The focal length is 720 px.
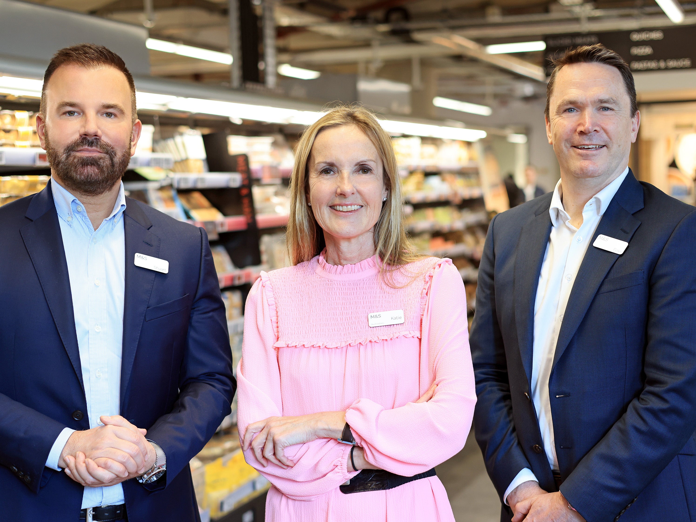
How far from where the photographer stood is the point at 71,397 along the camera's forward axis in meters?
1.86

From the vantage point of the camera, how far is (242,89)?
4.30 metres

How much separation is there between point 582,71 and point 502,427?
42.1 inches

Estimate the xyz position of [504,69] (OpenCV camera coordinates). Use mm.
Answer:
(3257, -3988, 15057)

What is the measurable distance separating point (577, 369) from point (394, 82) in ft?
19.6

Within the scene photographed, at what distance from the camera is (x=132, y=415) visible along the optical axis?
76.7 inches

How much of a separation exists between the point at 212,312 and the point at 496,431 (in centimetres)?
92

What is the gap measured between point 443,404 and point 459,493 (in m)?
3.65

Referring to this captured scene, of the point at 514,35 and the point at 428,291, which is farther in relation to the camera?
the point at 514,35

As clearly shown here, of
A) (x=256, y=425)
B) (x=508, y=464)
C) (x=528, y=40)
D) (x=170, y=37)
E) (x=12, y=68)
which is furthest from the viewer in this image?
(x=528, y=40)

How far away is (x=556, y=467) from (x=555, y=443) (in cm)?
8

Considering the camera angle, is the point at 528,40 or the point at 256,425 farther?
the point at 528,40

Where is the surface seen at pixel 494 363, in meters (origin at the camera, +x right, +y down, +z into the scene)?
(0.47, 0.33, 2.30)

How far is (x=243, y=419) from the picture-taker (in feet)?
5.94

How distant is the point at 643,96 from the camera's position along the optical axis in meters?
9.37

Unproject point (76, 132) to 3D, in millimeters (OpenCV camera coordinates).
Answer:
(-716, -340, 1902)

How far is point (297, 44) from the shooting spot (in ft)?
43.2

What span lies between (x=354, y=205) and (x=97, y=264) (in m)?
0.74

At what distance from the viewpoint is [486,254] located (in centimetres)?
236

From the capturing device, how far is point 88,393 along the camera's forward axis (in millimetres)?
1922

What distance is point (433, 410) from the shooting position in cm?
169

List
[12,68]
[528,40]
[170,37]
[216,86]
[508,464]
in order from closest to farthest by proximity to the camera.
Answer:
[508,464] < [12,68] < [216,86] < [170,37] < [528,40]

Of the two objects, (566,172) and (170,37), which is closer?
(566,172)
